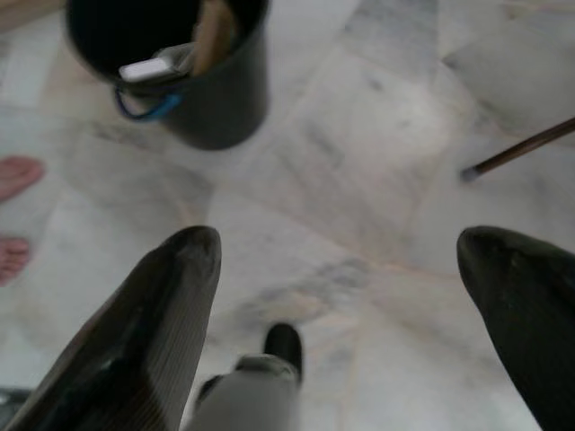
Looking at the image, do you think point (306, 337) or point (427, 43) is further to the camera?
point (427, 43)

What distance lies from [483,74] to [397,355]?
0.641m

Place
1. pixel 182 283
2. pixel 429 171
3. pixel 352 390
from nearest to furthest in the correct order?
pixel 182 283 → pixel 352 390 → pixel 429 171

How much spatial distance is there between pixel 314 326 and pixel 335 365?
76 mm

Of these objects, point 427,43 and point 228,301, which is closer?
point 228,301

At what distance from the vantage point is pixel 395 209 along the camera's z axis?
719 millimetres

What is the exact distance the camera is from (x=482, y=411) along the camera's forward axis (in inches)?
25.27

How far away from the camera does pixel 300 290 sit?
0.687 metres

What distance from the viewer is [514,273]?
0.244 feet

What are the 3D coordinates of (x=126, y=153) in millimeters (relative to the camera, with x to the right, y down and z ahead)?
(-348, -129, 820)

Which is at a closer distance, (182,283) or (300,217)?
(182,283)

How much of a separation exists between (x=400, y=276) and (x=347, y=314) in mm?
123

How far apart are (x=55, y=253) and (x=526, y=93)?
3.554 feet

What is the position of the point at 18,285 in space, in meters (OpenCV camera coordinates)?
(-0.527, 0.148, 0.740)

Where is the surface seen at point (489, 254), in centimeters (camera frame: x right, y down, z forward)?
(4.7, 1.0, 8.3)

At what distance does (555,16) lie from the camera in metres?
0.880

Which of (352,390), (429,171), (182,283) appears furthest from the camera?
(429,171)

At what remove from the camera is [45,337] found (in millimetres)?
713

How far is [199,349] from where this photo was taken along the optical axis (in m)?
0.088

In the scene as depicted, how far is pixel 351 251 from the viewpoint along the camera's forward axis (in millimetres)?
702

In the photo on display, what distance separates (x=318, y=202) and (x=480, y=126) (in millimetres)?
394

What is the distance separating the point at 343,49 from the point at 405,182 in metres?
0.326

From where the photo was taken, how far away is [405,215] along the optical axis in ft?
2.350
